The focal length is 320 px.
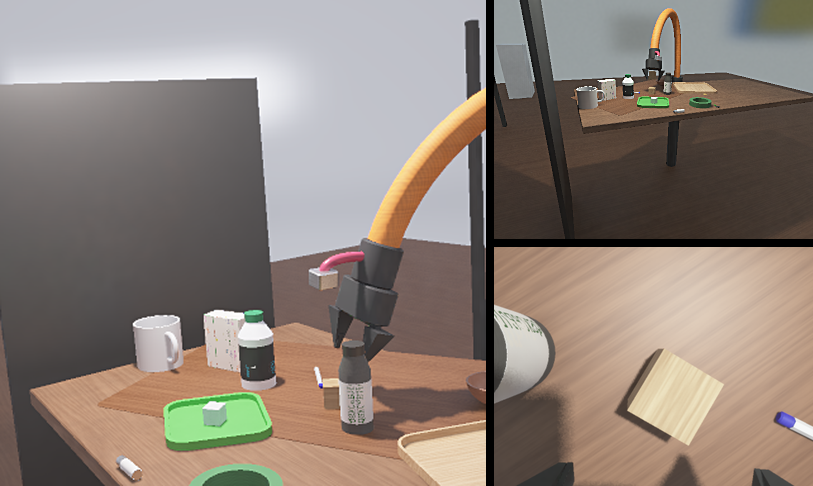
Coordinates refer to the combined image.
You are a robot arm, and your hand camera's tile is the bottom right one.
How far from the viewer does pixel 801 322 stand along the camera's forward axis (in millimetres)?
191

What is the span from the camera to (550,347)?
0.172 meters

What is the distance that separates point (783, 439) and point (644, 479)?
0.087 metres

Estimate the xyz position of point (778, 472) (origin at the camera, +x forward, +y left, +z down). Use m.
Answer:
(0.195, -0.076, 0.064)

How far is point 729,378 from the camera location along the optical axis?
18.9cm

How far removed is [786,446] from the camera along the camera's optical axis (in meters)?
0.194

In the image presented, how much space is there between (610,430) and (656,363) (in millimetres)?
57

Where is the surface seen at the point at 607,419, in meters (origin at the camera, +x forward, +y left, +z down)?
(0.185, 0.026, 0.030)

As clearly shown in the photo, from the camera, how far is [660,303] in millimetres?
184

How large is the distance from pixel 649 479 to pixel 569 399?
6.6 centimetres

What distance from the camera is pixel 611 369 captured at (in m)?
0.184

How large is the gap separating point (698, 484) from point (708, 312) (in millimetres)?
102

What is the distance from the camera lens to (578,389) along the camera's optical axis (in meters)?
0.183

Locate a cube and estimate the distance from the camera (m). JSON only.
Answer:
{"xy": [673, 395], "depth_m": 0.153}

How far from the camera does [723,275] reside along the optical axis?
186mm
